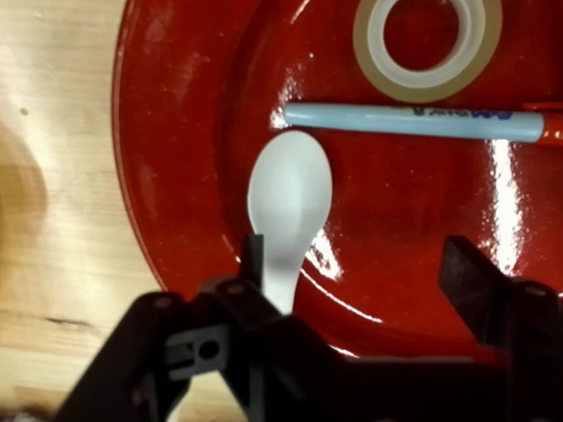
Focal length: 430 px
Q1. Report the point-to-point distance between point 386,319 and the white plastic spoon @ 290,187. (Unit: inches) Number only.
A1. 3

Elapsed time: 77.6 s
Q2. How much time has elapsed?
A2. 77.6 s

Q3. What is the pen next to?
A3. The pen is next to the roll of tape, on the red plate.

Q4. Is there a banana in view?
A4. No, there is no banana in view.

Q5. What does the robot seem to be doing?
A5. The gripper seems to be reaching to pick up or place an item on the dish.

